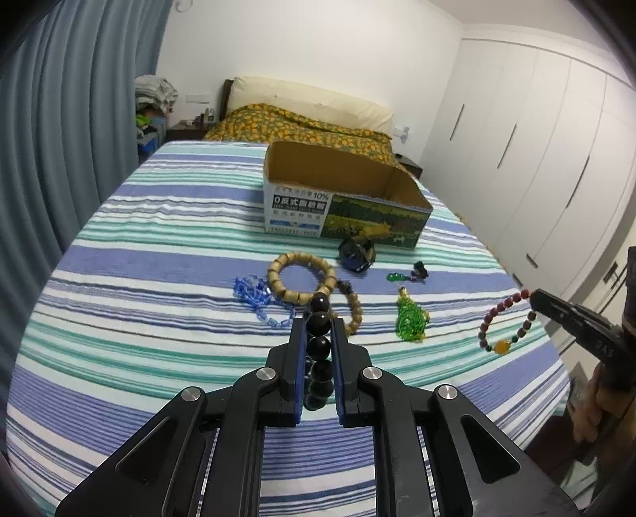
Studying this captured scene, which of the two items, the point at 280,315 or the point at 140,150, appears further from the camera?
the point at 140,150

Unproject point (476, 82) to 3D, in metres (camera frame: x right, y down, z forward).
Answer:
(1.697, -1.920, 1.629)

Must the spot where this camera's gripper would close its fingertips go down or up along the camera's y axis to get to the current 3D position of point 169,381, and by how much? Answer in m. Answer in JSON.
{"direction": "down", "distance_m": 0.068}

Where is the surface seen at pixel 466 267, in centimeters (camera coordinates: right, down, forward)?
(30.6, 0.8, 43.5)

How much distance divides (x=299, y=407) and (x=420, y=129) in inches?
124.25

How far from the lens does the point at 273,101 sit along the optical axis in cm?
185.3

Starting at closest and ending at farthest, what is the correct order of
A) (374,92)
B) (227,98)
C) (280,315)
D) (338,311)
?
(280,315), (338,311), (227,98), (374,92)

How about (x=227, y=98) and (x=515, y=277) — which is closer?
(x=515, y=277)

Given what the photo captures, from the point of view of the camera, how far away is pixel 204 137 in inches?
61.64

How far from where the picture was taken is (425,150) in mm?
2600

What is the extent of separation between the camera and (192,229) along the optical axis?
1.071 feet

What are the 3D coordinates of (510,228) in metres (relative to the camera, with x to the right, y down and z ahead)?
(1.620, -0.294, 1.558)

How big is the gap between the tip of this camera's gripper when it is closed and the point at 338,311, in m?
0.155

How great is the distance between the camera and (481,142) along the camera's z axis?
176.9cm

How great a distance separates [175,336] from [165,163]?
47.8cm

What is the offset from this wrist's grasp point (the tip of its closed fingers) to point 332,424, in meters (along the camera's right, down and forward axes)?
(0.014, 0.104, 0.049)

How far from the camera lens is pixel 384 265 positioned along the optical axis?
1.223 feet

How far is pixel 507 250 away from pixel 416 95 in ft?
6.341

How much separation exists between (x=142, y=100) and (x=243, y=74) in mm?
964

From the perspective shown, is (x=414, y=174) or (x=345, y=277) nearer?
(x=345, y=277)

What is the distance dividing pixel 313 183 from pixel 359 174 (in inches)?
4.13

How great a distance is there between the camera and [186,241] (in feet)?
1.003

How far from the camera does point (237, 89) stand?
173.6 cm

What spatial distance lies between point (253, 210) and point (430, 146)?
290.9 cm

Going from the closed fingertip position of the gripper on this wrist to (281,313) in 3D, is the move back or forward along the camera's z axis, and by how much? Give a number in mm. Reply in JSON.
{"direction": "forward", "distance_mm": 130}

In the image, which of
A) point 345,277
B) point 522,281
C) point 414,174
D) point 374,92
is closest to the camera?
point 345,277

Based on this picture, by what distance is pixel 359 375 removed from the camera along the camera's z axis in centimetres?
7.7
